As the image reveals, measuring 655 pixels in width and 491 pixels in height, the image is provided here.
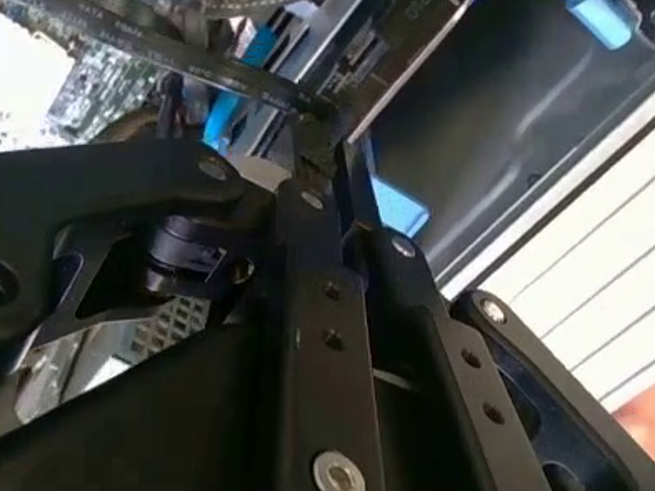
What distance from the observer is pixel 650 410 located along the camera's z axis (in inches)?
20.67

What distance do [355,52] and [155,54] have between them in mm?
54

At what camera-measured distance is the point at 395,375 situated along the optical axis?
0.315ft

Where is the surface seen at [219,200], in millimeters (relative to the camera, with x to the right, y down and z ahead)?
(-17, -7, 105)

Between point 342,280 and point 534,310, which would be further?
point 534,310

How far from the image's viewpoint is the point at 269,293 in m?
0.095

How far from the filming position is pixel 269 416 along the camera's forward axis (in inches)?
2.85

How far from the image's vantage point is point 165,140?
10.9 cm

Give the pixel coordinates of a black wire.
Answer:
(97, 12)

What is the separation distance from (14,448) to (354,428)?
3.4 cm

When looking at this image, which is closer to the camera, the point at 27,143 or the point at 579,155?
the point at 579,155

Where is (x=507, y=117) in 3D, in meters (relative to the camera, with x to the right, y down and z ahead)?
(0.059, -0.042, 0.216)

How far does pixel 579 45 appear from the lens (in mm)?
203

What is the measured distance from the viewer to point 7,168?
0.273 ft

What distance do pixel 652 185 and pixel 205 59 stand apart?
311 millimetres

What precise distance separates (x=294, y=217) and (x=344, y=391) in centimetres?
4.0

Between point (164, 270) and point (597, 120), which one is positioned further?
point (597, 120)

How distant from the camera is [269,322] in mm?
89
